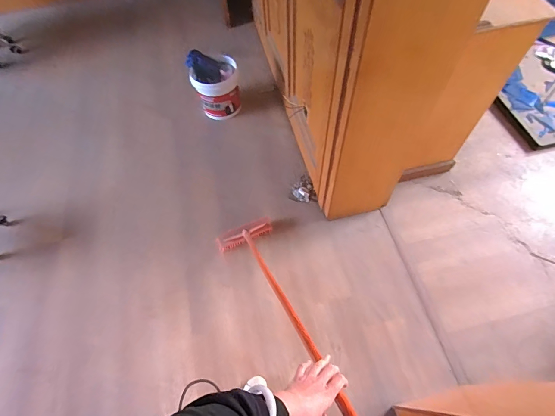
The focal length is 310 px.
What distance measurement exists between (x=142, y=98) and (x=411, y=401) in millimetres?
2053

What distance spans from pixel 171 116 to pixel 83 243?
33.94 inches

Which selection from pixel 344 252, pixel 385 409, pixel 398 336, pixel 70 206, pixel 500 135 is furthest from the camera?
pixel 500 135

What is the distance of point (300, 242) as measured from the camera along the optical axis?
4.736 feet

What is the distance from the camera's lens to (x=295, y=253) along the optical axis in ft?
4.689

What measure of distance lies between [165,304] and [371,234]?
3.135 ft

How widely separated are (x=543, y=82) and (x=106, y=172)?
8.373ft

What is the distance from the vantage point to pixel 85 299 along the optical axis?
1379mm

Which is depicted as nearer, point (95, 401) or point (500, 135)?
point (95, 401)

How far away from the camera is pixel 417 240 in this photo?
1453 mm

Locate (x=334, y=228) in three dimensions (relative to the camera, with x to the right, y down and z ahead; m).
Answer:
(0.264, 0.095, 1.469)

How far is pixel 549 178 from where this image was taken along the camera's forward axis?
1.605m

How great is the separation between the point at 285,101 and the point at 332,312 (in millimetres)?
1106

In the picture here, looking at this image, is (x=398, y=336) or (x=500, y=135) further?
(x=500, y=135)

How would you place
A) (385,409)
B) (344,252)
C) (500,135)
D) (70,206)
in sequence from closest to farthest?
(385,409) < (344,252) < (70,206) < (500,135)

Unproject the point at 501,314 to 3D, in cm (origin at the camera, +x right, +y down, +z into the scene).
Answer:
(90.6, 43.0, 127.4)

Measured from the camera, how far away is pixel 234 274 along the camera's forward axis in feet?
4.525

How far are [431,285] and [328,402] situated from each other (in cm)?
102.7

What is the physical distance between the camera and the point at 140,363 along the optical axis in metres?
1.260

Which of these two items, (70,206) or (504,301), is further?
(70,206)

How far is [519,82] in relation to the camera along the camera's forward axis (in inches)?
74.81

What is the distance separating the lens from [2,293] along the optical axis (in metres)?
1.379

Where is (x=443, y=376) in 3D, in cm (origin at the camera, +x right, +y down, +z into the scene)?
(61.0, 61.9, 115.9)
